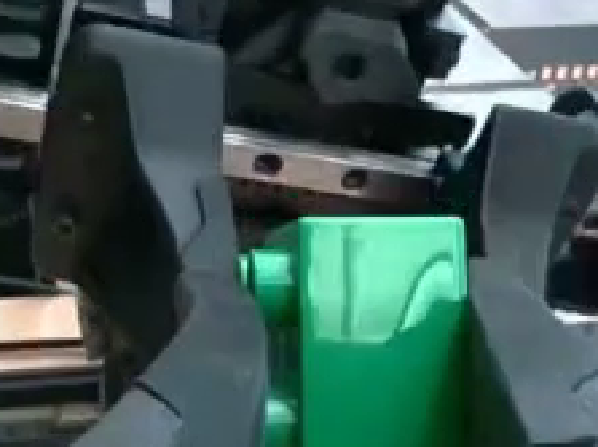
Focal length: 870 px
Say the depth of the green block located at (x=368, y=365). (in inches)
3.7 in

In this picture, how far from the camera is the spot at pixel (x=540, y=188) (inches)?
6.9 in

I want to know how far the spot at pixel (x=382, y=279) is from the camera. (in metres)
0.095 m

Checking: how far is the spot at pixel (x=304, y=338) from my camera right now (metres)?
0.093 m

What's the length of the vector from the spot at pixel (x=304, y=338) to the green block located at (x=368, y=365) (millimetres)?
7 mm

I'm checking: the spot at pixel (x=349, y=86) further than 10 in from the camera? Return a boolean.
false

